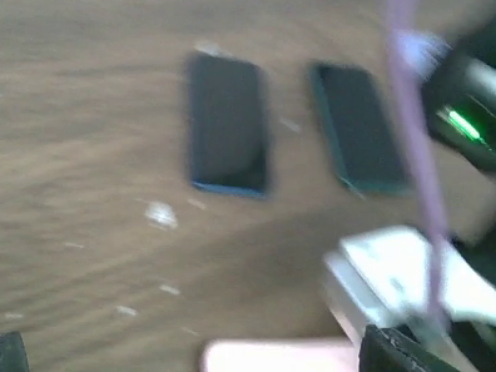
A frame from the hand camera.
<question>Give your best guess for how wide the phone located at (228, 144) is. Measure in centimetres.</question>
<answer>6.8 cm</answer>
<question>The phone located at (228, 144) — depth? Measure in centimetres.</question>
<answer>40.1 cm</answer>
